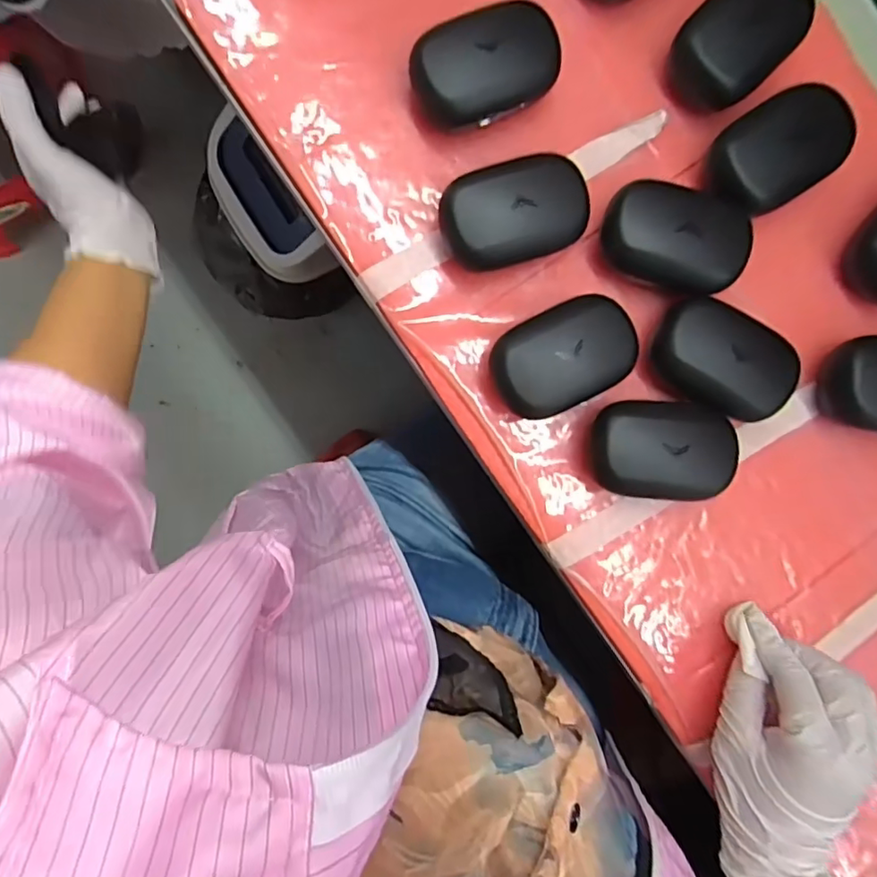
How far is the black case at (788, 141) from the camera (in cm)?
33.7
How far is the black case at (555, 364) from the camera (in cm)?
33.9
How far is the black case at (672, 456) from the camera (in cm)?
34.2
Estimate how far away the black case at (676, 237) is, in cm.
33.7
